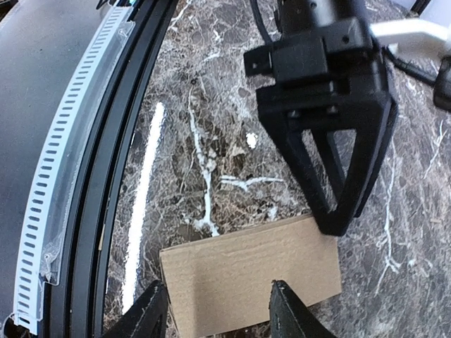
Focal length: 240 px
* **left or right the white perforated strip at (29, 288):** Left.
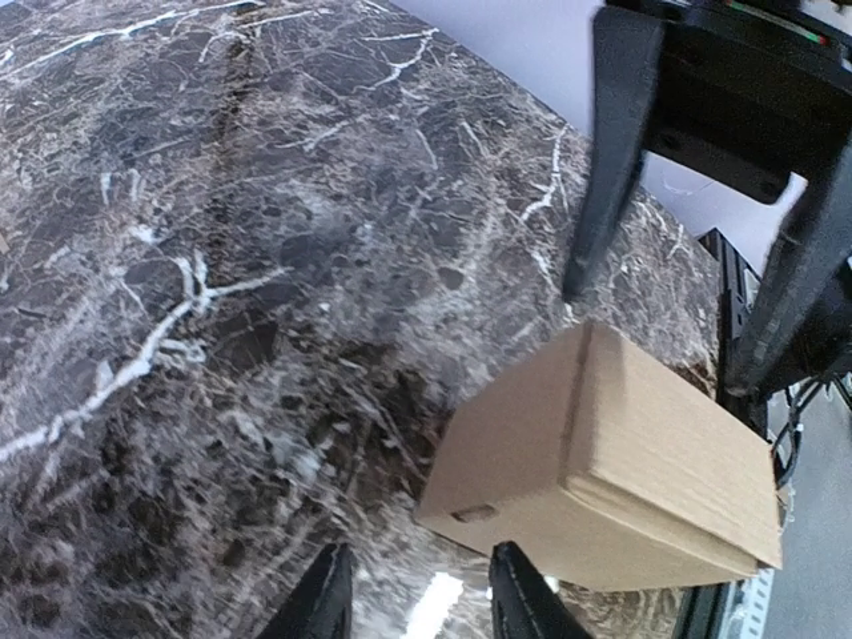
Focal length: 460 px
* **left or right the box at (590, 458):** Right.
